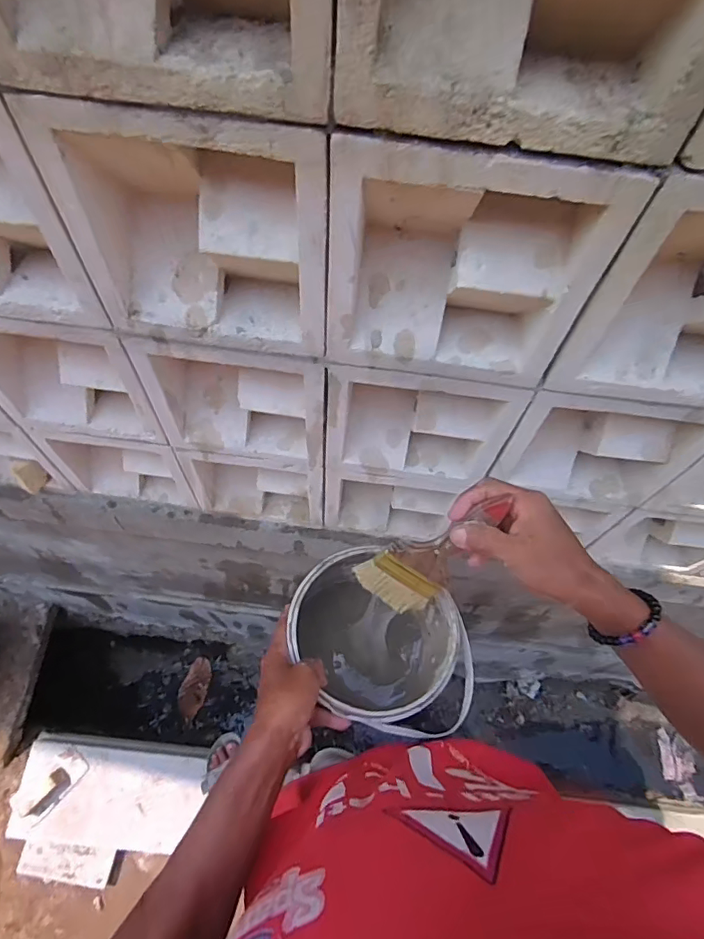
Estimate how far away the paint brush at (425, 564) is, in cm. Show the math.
Edge pixels: (355, 579), (512, 503)
Physical size across the line of sight ≈ 16.0 cm
Size in the image = √((512 - 355)² + (579 - 503)²) = 174 px
Focal length ≈ 500 px
Depth = focal length · physical size / size in the image = 500 · 16.0 / 174 = 46.0 cm
